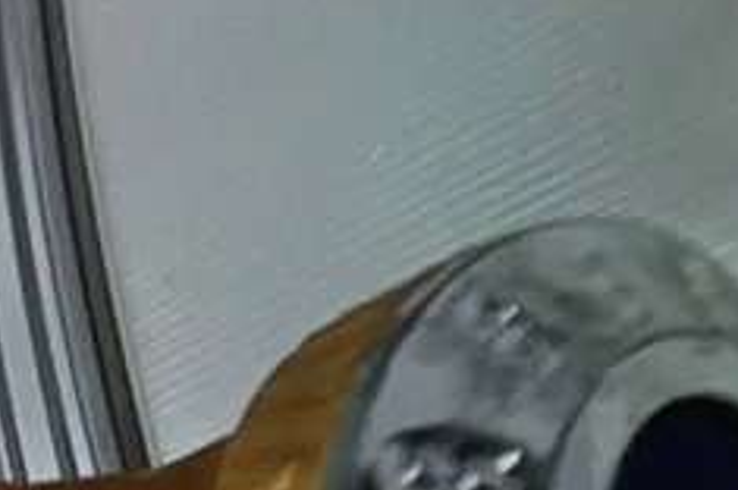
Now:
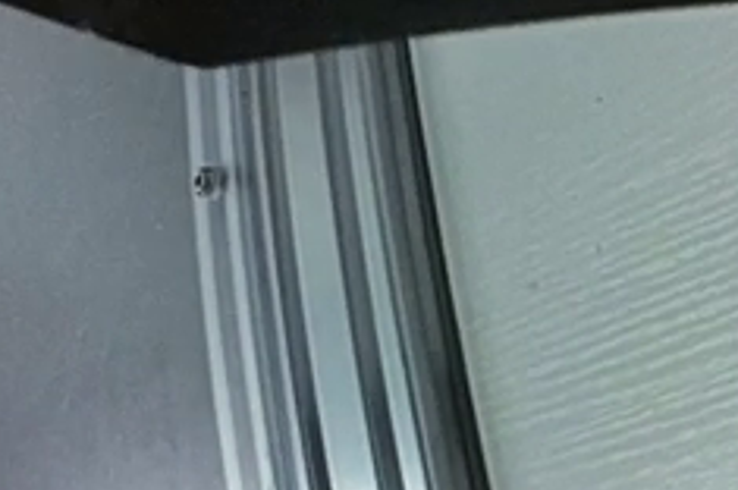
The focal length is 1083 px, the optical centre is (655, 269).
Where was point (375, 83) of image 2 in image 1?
[38, 105]
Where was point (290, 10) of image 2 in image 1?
moved
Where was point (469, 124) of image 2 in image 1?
[112, 129]
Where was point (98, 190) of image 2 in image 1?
out of view
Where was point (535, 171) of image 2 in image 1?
[161, 170]
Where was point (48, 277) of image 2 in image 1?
out of view
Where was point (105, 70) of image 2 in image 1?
out of view
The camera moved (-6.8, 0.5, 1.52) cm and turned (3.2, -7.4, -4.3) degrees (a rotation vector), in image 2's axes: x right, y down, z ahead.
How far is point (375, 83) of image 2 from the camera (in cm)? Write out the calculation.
In image 1: (38, 105)
Lens distortion: too large to triangulate
Estimated depth ≈ 31.4 cm
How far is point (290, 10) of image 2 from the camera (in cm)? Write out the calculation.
In image 1: it moved, so can't triangulate
Estimated depth ≈ 6.2 cm
